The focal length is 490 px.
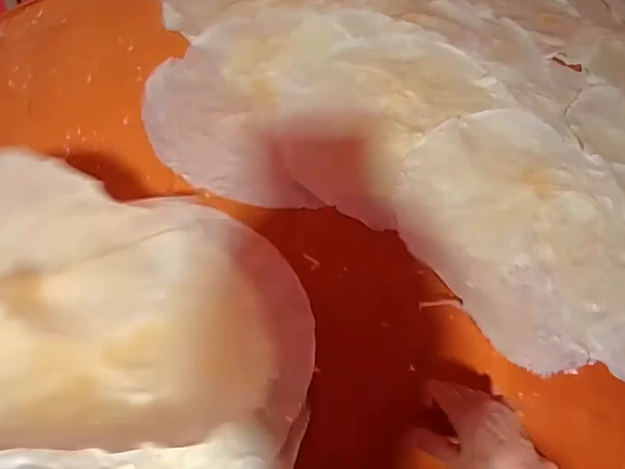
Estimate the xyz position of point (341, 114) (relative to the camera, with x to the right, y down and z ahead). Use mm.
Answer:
(42, -168, 668)

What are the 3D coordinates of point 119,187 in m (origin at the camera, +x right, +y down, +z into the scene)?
(-0.238, -0.062, 0.574)

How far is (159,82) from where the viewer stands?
68.8cm

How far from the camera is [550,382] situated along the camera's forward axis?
19.52 inches

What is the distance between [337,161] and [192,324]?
30.2cm

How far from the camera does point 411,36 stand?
2.500ft

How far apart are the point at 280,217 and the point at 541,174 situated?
38.3 cm

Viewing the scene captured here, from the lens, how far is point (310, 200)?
599 mm

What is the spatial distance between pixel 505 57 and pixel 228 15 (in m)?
0.48

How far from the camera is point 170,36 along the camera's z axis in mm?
745

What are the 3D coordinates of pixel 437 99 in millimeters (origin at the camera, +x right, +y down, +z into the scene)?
(187, -204, 696)

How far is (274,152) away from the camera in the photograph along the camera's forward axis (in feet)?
2.07

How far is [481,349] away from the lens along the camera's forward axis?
1.688 ft

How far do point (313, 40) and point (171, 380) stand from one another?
569 millimetres

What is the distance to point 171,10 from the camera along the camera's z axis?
0.78 metres

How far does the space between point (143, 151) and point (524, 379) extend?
551mm

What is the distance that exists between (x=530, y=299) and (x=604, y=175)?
0.951ft

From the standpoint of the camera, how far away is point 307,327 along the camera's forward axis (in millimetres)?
492
